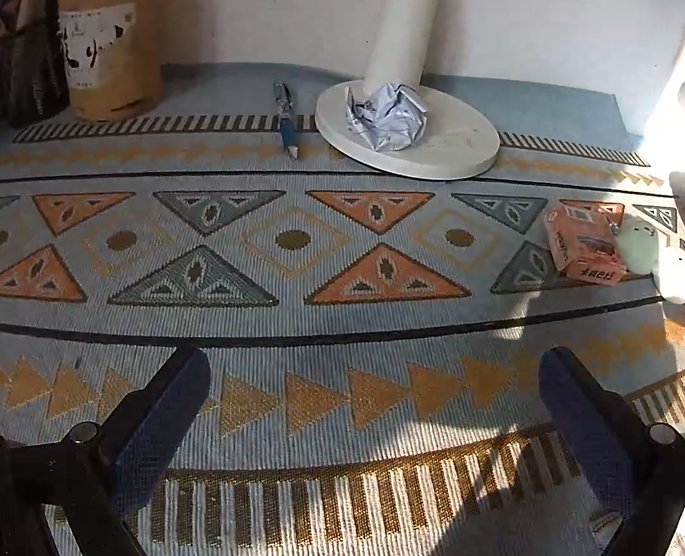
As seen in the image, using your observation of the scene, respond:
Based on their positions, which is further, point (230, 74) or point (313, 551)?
point (230, 74)

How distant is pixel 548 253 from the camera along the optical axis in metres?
0.233

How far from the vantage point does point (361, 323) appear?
18.5 centimetres

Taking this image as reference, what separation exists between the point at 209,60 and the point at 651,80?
57.9 centimetres

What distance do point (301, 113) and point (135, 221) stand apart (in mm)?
174

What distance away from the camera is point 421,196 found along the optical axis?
257 millimetres

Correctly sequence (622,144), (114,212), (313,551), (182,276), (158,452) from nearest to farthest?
(158,452) < (313,551) < (182,276) < (114,212) < (622,144)

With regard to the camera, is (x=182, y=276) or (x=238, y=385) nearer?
(x=238, y=385)

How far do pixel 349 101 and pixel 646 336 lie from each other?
0.256 metres

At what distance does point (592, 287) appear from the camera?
8.52 inches

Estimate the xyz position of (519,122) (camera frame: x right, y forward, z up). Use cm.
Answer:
(18.8, 36.6, 16.2)

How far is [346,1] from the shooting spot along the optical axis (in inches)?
12.16

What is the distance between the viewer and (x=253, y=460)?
136 mm

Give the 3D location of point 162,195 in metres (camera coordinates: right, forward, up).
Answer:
(-0.115, 0.228, 0.049)

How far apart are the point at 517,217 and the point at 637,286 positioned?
10.4 centimetres

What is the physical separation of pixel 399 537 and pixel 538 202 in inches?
9.85

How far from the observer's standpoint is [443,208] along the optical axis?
25.1 centimetres

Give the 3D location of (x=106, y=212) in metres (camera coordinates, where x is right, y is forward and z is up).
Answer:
(-0.147, 0.211, 0.036)

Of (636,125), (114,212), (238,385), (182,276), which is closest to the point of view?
(238,385)

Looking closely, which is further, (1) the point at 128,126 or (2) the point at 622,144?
(2) the point at 622,144

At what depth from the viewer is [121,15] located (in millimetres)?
219

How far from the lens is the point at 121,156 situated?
251 mm

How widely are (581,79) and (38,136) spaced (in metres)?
0.602
